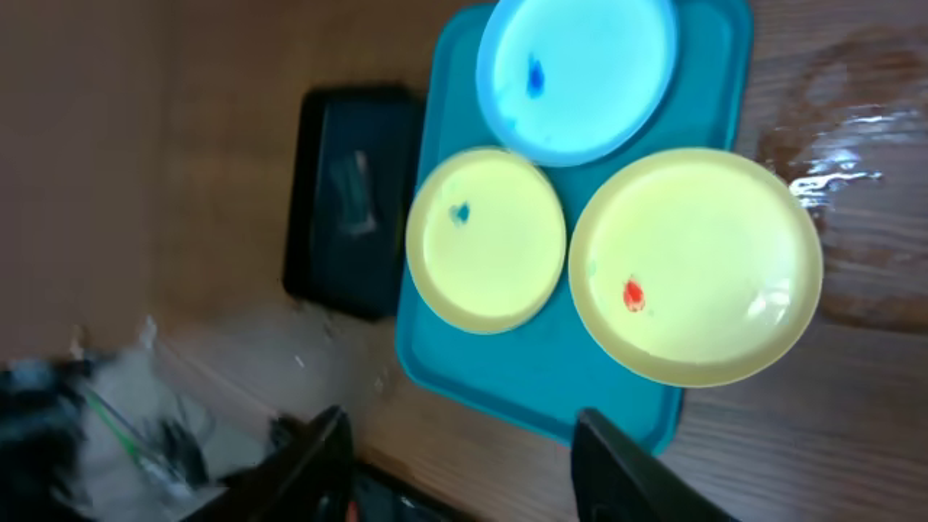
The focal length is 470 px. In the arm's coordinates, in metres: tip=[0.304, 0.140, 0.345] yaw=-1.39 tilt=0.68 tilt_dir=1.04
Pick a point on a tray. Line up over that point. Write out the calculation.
Tray: at (479, 361)
Going straight down, the gripper lands at: (680, 300)
Error right in the picture ≈ -0.197 m
Error up in the picture ≈ -0.076 m
Picture right, in the arm's axes = (cos(yaw), sin(yaw)) = (cos(-1.39), sin(-1.39)) = (0.180, -0.984)
Picture up, in the arm's axes = (-sin(yaw), cos(yaw)) = (0.984, 0.180)
Move = error right × picture right + error up × picture up = -0.197 × (0.180, -0.984) + (-0.076) × (0.984, 0.180) = (-0.110, 0.180) m
Target = tip + move = (0.304, 0.140) + (-0.110, 0.180) = (0.194, 0.320) m
Distance to move = √((-0.110)² + 0.180²) = 0.211 m
Lined up to begin with (within 0.02 m)? 0.211 ≥ 0.02, so no
